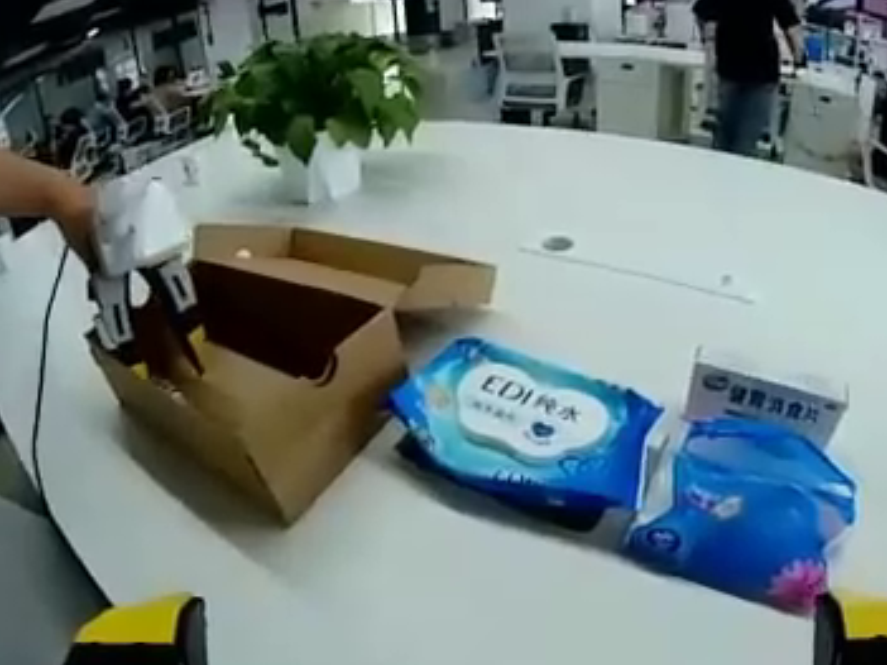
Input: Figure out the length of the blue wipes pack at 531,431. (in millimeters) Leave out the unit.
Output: 172
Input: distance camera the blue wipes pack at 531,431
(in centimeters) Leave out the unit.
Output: 35.0
